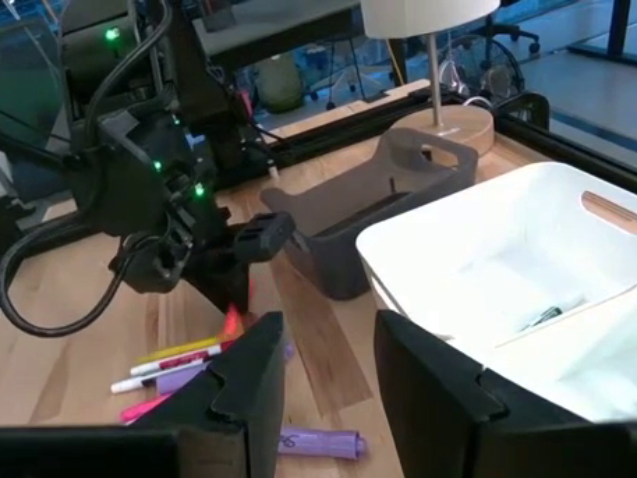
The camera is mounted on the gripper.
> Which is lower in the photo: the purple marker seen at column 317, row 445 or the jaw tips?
the purple marker seen at column 317, row 445
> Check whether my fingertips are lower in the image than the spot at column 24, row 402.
no
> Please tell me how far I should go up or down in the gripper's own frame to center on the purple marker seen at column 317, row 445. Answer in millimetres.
down: 177 millimeters
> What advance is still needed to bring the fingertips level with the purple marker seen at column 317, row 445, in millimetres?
147 millimeters
